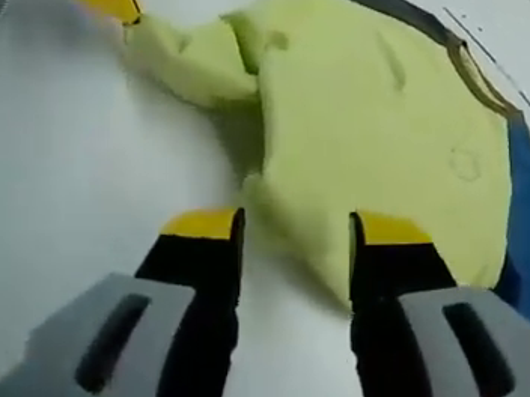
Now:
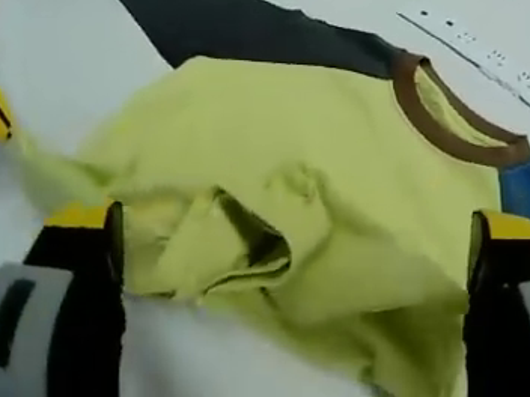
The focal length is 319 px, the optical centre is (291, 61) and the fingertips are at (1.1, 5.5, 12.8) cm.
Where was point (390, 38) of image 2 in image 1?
[441, 21]
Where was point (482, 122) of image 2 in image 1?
[497, 93]
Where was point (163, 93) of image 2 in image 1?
[292, 3]
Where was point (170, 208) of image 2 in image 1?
[301, 84]
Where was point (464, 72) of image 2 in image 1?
[485, 61]
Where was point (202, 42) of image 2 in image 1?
out of view
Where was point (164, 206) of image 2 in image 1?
[296, 82]
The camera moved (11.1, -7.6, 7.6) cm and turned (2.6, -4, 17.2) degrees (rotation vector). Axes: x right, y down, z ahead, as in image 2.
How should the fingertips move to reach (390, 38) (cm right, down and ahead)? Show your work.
Match in image 1: (441, 21)
Lens distortion: too large to triangulate
Depth by eye ~ 32.1 cm
Right of the camera ~ 10.4 cm
Down from the camera ~ -2.4 cm
From the fingertips = (right, down, depth) - fingertips = (10.4, -2.4, 32.1) - (1.1, 5.5, 12.8) = (9.3, -7.9, 19.3) cm
Would closing now pinch that exact spot? no
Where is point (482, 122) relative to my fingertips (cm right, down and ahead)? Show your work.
Match in image 1: (497, 93)
Lens distortion: too large to triangulate
Depth by eye ~ 22.5 cm
Right of the camera ~ 15.7 cm
Down from the camera ~ 5.0 cm
From the fingertips = (right, down, depth) - fingertips = (15.7, 5.0, 22.5) - (1.1, 5.5, 12.8) = (14.6, -0.5, 9.7) cm
Would closing now pinch that exact spot? no
